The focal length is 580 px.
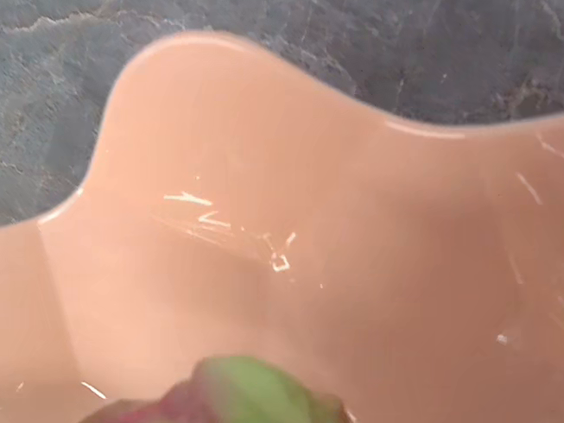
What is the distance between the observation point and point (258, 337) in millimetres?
158

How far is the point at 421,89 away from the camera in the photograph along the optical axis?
0.569 feet

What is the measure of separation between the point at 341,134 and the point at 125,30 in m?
0.12

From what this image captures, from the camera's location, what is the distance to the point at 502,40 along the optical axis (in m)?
0.17

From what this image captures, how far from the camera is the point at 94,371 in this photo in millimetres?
173

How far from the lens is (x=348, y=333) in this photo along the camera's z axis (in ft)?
0.49

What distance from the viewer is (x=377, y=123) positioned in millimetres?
125

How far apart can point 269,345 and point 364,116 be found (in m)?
0.07

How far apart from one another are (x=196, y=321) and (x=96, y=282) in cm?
3.2

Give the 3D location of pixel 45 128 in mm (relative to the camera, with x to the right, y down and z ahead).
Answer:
(-94, -30, 227)

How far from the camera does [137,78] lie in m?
0.13

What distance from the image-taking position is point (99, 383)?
17.4 centimetres

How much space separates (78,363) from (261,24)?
117 millimetres

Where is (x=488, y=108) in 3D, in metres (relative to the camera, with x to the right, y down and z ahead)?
(0.053, -0.024, 0.166)

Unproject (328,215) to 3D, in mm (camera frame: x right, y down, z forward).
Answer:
(10, 2, 143)

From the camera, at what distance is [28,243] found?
0.522 ft

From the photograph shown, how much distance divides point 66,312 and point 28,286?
0.01 meters
